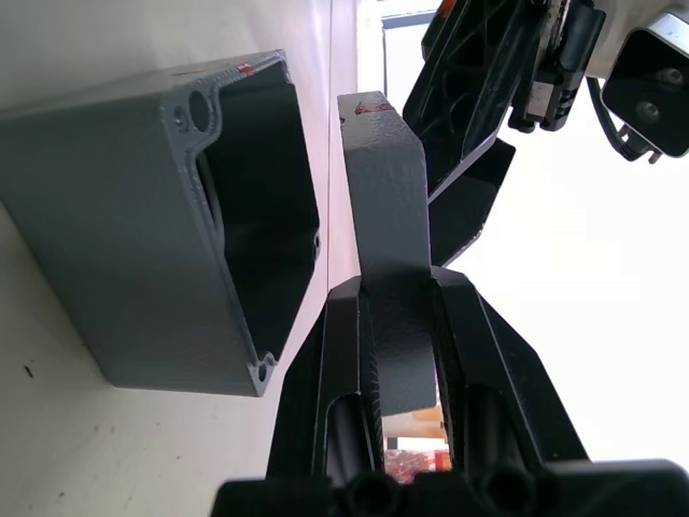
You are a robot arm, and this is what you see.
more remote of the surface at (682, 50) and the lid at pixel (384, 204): The surface at (682, 50)
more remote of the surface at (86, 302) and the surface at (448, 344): The surface at (86, 302)
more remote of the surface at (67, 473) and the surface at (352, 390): The surface at (67, 473)
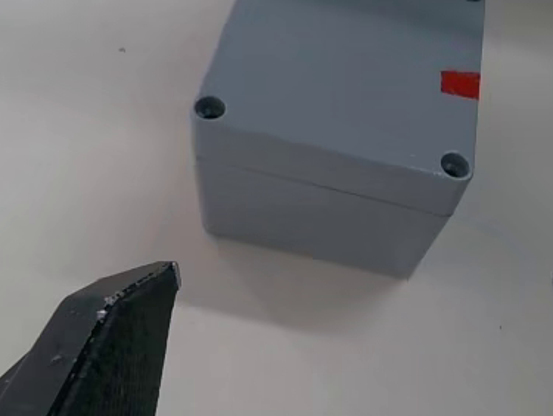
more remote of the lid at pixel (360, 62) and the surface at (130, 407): The lid at pixel (360, 62)
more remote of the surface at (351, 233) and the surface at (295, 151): The surface at (351, 233)
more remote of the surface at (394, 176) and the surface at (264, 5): The surface at (264, 5)
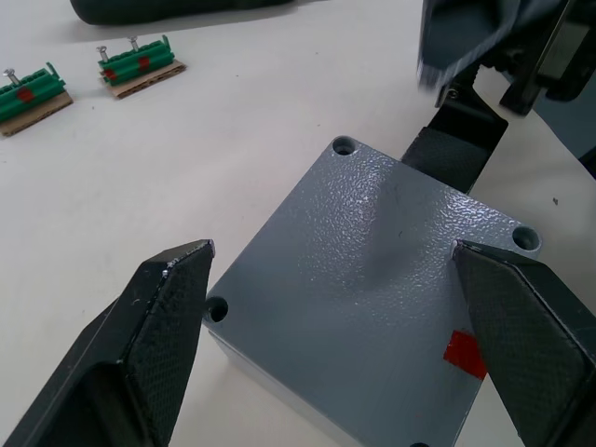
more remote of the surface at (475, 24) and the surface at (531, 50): The surface at (531, 50)
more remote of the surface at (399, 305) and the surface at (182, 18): The surface at (182, 18)
